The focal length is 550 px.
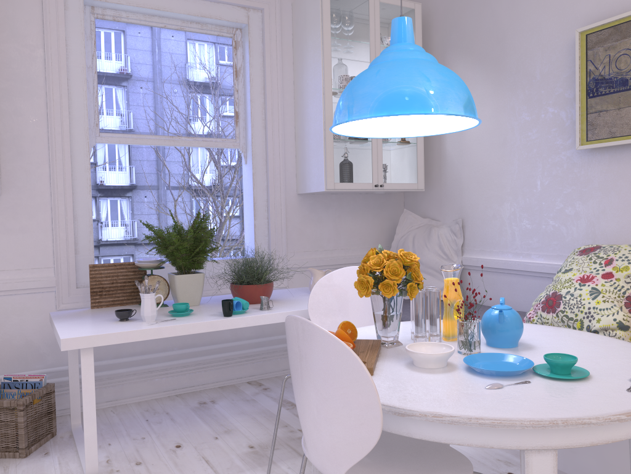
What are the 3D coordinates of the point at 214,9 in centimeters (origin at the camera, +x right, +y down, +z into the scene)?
(-66, -147, 354)

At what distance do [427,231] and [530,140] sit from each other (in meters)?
0.99

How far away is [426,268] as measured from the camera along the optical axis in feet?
12.4

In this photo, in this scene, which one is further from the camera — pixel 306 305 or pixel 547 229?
pixel 547 229

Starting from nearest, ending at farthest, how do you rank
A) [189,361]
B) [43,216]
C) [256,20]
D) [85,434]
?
[85,434]
[43,216]
[189,361]
[256,20]

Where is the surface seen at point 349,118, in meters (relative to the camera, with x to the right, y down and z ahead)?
(0.12, -0.41, 1.92)

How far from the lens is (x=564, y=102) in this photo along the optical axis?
302 centimetres

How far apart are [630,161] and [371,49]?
1733mm

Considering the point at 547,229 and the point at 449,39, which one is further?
the point at 449,39

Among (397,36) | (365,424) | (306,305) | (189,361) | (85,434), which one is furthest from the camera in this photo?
(189,361)

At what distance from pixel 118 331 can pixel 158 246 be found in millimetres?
646

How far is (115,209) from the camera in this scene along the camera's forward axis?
253 inches

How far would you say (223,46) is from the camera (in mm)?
3693

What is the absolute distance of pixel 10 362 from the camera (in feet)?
9.82

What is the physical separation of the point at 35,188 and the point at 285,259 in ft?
5.24

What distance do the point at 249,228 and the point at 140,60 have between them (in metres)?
1.27

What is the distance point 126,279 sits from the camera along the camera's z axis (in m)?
2.98

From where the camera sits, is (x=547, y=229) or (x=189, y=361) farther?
(x=189, y=361)

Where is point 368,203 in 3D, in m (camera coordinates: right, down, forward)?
(0.40, -0.25, 4.12)

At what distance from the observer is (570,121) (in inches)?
118

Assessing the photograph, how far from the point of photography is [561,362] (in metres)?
1.49

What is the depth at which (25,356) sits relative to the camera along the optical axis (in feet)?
9.94

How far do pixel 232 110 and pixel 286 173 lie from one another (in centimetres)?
56
